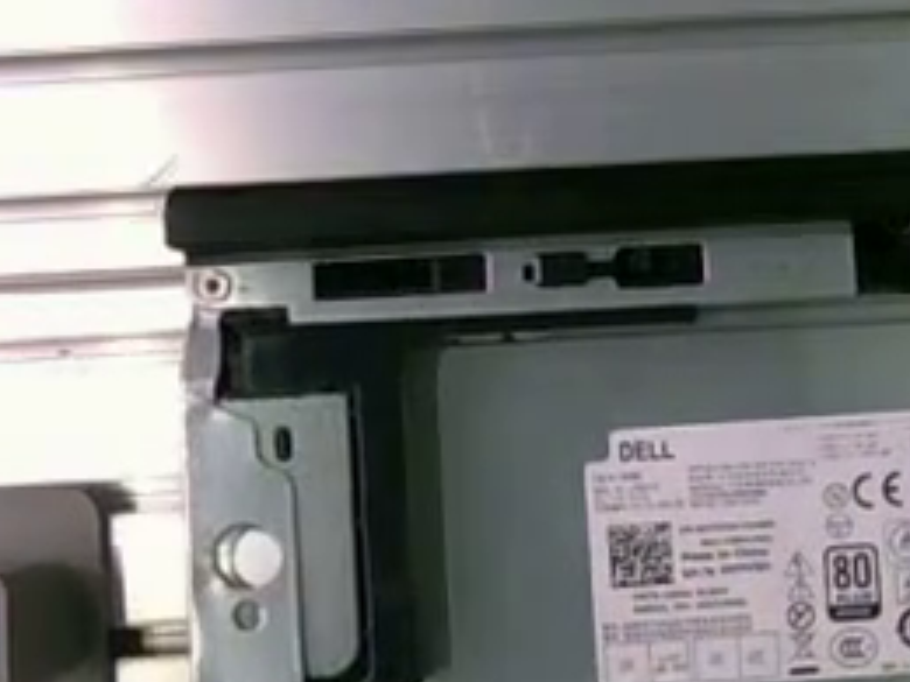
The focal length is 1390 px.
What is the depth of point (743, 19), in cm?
38.6
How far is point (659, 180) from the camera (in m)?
0.216
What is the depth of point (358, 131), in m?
0.382
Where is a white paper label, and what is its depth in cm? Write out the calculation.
Location: (866, 543)
Edge pixels: (817, 416), (837, 678)
Span in the image = sqrt((837 - 817)^2 + (678 - 416)^2) = 263 px
Real span: about 4.2 cm
Distance = focal length * real span / span in the image = 1390 * 4.2 / 263 = 22.2 cm
